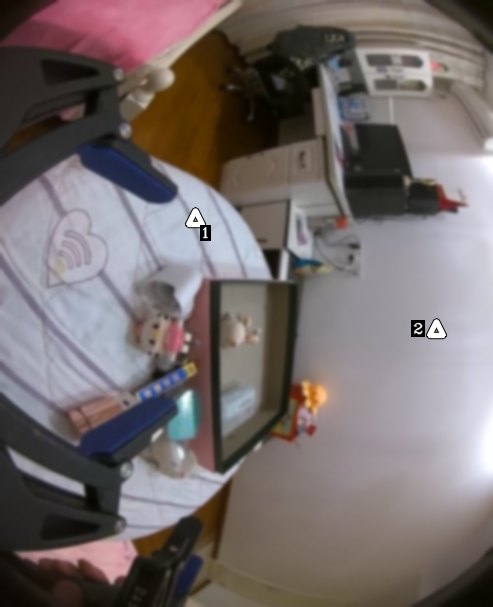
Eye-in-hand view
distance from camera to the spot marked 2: 1036 millimetres
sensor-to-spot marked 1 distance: 279 millimetres
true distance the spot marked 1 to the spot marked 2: 1456 millimetres
